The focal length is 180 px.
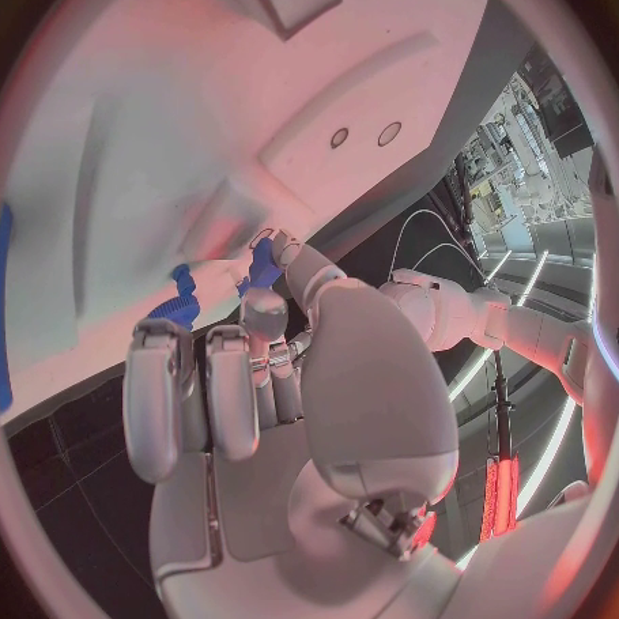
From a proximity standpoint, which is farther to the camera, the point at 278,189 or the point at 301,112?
the point at 278,189

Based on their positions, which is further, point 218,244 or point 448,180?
point 448,180

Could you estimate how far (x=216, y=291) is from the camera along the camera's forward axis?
20.3 cm

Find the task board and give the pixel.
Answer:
(110, 166)

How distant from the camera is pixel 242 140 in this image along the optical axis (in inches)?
2.68

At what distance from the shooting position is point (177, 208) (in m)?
0.074

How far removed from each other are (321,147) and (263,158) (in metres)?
0.035

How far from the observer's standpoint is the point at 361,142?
4.07 inches

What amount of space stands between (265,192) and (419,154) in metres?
0.219

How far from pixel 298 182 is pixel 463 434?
3.436 metres

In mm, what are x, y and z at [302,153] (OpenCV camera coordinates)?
(-4, -69, 88)

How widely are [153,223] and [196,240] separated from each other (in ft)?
0.096

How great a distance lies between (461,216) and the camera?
1.641 ft

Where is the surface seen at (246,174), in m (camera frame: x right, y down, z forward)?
(-0.034, -0.060, 0.088)

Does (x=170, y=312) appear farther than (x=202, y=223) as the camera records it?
Yes

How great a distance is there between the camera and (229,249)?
5.05 inches

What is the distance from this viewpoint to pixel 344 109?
0.072m

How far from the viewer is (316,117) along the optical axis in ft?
0.232
